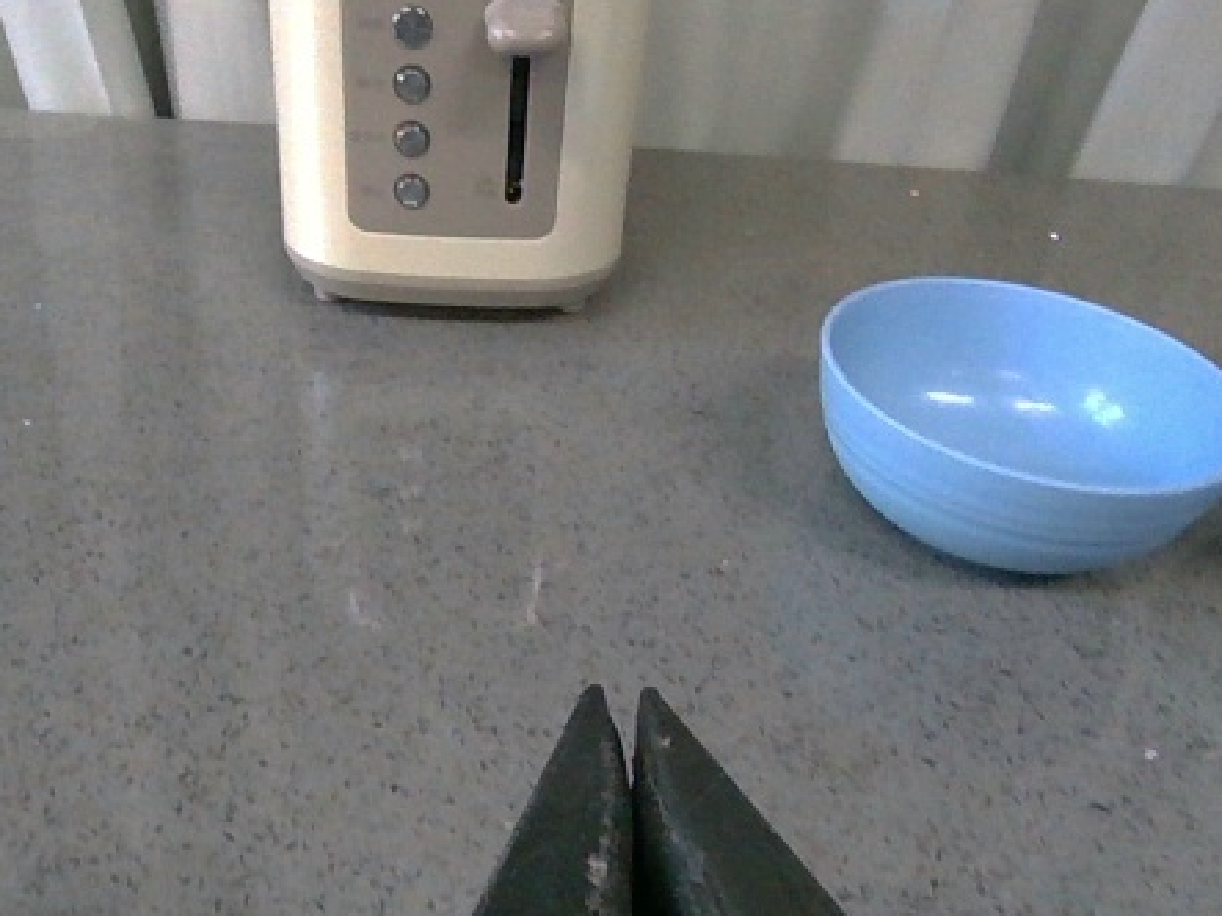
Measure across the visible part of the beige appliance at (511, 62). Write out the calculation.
True size ≈ 14.2 cm
Opposite edges: (274, 62), (641, 62)
Size in the image = 641 - 274 = 367 px
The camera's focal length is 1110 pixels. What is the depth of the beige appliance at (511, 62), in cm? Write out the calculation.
Distance = focal length · true size / size in the image = 1110 · 14.2 / 367 = 42.9 cm
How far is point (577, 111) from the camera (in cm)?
42.3
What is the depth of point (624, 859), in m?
0.081
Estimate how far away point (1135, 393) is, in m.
0.379
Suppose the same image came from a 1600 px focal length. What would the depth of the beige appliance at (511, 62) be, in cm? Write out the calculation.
Distance = focal length · true size / size in the image = 1600 · 14.2 / 367 = 61.9 cm
